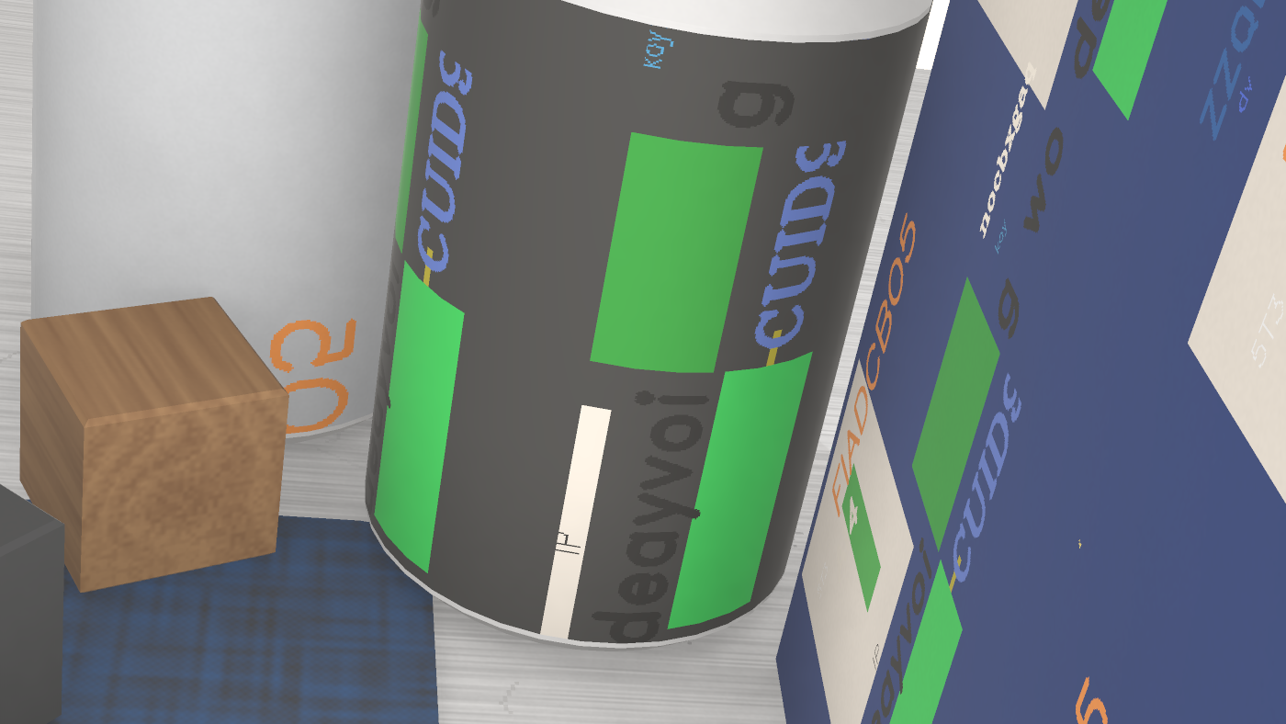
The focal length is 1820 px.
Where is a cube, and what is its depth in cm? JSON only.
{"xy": [151, 439], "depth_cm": 27.2}
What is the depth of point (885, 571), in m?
0.238
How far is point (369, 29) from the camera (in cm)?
28.9
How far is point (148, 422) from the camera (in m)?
0.270
